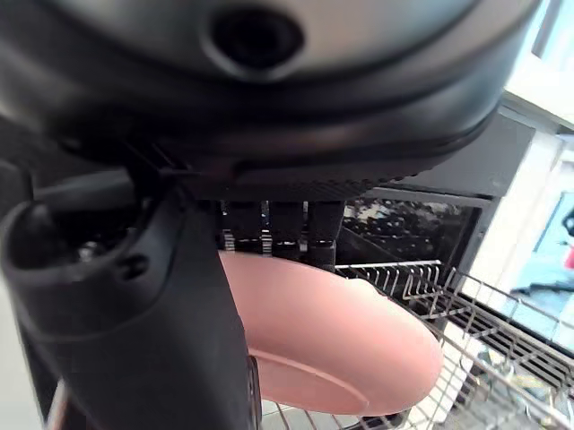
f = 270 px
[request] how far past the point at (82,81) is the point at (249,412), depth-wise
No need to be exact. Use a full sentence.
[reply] How much farther the point at (249,412) is than the point at (82,81) from the camera: 4cm.
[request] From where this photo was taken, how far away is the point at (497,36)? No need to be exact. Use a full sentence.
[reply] Relative to the camera, the point at (497,36) sits at a depth of 4cm.
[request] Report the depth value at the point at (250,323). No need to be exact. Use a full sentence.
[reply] Relative to the camera, the point at (250,323) sits at a depth of 10cm.
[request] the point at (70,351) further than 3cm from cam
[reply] Yes
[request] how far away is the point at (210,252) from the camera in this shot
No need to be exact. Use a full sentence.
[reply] From the look of it, the point at (210,252) is 7cm from the camera.
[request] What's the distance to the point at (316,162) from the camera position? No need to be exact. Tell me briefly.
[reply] The camera depth at the point at (316,162) is 6cm.
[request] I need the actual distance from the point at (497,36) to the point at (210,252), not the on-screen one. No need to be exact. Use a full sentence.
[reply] The point at (497,36) and the point at (210,252) sit about 7cm from each other.
